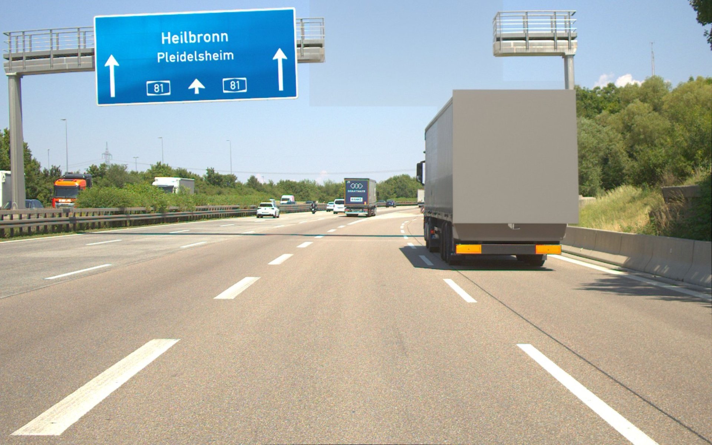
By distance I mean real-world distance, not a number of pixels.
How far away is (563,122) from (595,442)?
20.1 metres

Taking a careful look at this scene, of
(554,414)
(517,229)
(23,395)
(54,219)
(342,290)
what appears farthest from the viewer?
(54,219)

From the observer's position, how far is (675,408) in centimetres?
960

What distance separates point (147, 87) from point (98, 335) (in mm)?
43220

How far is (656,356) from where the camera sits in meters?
12.9

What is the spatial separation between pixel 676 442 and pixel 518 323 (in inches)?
313

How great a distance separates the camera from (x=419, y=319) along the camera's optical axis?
16.8m

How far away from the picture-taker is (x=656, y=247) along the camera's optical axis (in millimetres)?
29605

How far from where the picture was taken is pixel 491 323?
16.3m

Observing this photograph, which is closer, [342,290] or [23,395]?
[23,395]

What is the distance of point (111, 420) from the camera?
8.91 meters

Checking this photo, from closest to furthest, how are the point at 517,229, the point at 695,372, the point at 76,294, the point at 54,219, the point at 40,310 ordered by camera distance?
the point at 695,372
the point at 40,310
the point at 76,294
the point at 517,229
the point at 54,219

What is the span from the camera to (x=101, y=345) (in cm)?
1373

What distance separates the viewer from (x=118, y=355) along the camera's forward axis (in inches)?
498

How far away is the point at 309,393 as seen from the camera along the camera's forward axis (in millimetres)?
10320

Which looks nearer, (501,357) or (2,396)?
(2,396)

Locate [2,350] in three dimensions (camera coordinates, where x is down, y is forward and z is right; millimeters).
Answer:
(1351, 12993, -3589)

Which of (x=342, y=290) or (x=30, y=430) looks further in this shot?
(x=342, y=290)

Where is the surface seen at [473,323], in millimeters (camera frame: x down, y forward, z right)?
(1348, 16413, 1551)

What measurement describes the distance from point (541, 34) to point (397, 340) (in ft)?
143

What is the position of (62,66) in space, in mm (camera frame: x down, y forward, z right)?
(-6788, 57143, -13074)

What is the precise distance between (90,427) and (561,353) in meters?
5.92

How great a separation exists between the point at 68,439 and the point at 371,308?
10548mm
